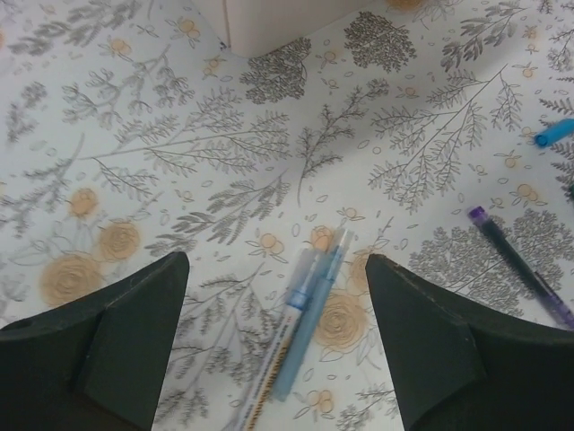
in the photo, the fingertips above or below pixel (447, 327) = above
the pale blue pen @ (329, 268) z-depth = 9.3 inches
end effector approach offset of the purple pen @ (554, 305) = 1.1 inches
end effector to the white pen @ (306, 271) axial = 1.7 inches
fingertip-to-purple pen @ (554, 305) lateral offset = 7.6 inches to the right
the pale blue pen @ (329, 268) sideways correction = 1.3 inches to the right
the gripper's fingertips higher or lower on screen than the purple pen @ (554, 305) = higher
